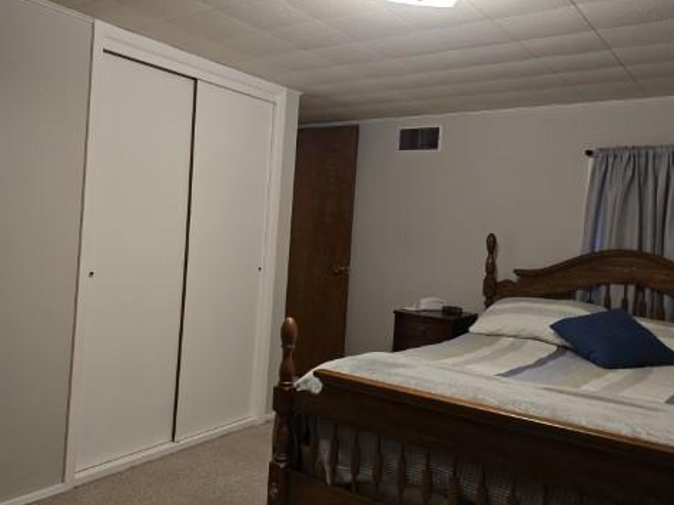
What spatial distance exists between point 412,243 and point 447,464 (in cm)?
264

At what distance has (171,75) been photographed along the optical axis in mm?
3158

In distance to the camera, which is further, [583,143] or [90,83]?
[583,143]

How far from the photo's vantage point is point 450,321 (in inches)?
155

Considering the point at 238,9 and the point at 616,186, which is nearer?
the point at 238,9

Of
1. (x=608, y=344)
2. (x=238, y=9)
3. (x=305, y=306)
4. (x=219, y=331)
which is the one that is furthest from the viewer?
(x=305, y=306)

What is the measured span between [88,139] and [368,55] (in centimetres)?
142

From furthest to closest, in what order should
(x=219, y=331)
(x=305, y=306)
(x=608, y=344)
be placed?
1. (x=305, y=306)
2. (x=219, y=331)
3. (x=608, y=344)

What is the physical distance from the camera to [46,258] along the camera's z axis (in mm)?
2595

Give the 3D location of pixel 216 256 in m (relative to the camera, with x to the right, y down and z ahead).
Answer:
(-0.71, 0.02, 3.56)

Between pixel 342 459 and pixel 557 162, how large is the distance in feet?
8.59

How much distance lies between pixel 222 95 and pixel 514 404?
238 cm

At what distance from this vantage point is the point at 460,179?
14.5 ft

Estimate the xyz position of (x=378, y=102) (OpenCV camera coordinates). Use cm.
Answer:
(28, -102, 415)

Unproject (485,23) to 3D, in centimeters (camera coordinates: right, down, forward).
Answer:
(61, -94, 252)

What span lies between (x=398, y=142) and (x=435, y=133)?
30 cm

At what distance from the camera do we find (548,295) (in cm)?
394

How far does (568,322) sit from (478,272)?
1051mm

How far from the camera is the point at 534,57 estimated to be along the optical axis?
9.81ft

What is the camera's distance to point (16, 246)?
2473 millimetres

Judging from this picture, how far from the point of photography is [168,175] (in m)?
3.20

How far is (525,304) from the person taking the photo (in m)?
3.70

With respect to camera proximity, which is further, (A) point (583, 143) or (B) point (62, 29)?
(A) point (583, 143)
